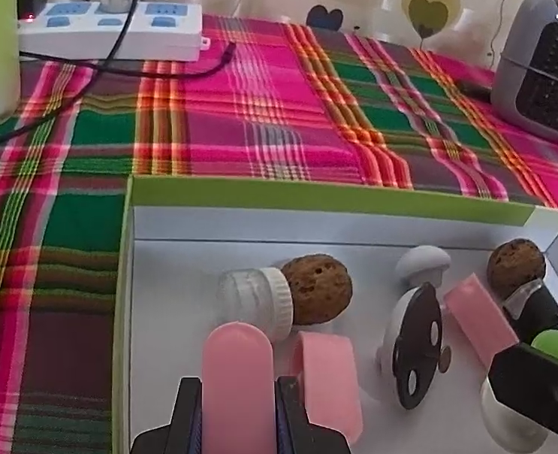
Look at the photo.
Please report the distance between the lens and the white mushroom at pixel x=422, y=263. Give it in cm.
About 18.8 cm.
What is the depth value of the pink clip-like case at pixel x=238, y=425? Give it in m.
About 0.100 m.
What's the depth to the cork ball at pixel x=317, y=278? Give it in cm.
About 16.5 cm.
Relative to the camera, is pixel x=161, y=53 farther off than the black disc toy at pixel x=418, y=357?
Yes.
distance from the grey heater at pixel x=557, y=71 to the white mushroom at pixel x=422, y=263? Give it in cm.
About 29.2 cm.
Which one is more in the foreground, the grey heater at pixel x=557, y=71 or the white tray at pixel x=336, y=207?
The white tray.
